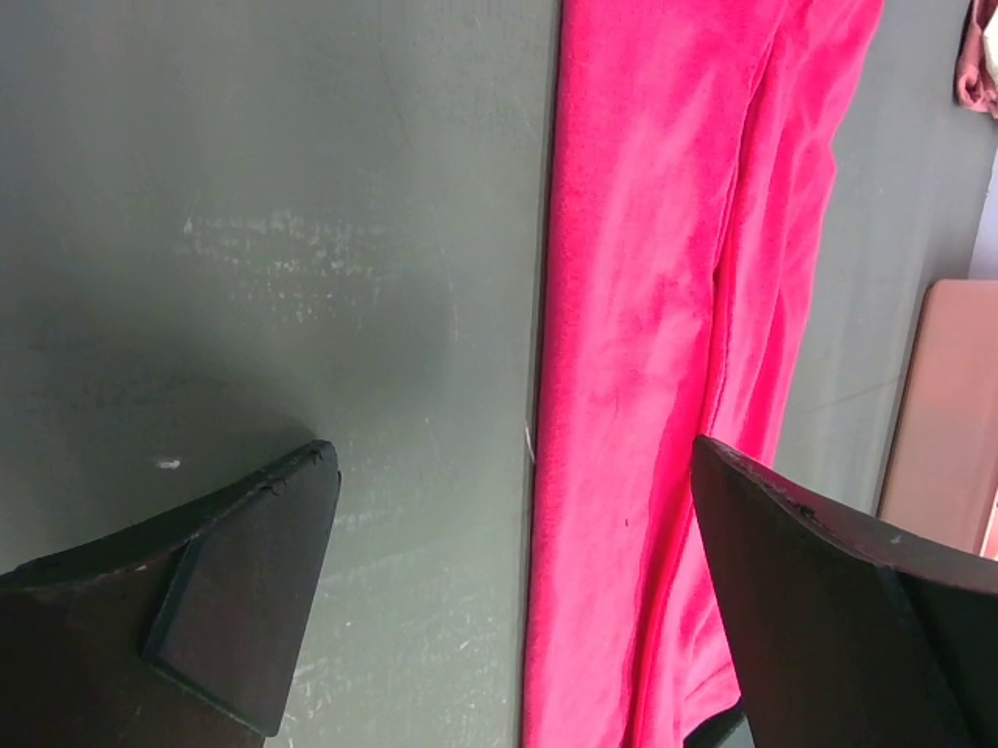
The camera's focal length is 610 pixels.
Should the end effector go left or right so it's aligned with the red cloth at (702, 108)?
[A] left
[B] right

B

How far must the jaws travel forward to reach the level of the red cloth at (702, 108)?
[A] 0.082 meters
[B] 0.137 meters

B

